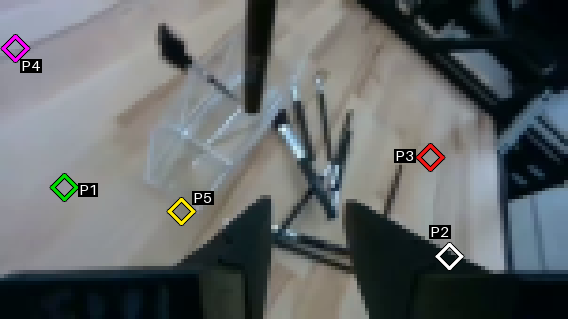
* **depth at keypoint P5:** 237 millimetres
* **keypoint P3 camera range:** 449 millimetres
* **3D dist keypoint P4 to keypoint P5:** 193 millimetres
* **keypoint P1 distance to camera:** 207 millimetres
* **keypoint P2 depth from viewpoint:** 66 millimetres
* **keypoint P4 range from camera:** 237 millimetres
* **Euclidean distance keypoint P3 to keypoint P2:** 428 millimetres
